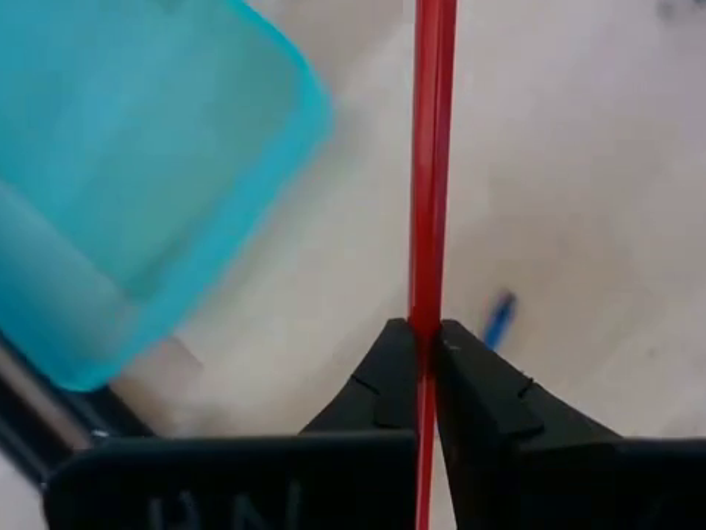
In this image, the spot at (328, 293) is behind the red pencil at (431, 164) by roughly 167 millimetres.
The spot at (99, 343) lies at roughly 296 millimetres from the camera.
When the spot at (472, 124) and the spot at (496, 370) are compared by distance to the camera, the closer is the spot at (496, 370).
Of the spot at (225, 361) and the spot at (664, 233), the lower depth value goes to the spot at (664, 233).
